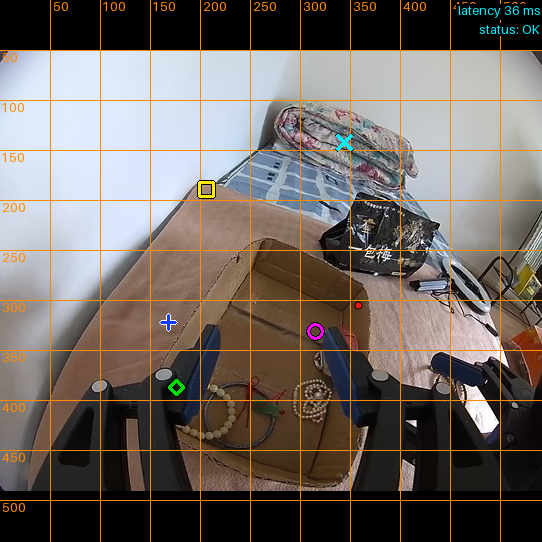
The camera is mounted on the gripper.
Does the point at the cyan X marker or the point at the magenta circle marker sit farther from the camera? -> The point at the cyan X marker.
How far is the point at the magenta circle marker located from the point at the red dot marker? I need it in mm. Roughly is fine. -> 69 millimeters.
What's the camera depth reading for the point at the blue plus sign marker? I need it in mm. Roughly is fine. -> 245 millimeters.
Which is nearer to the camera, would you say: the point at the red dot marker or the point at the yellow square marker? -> The point at the red dot marker.
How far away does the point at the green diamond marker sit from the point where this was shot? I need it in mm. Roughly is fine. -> 70 millimeters.
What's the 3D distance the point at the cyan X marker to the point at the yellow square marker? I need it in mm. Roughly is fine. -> 776 millimeters.
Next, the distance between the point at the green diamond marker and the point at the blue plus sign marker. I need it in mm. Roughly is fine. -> 195 millimeters.
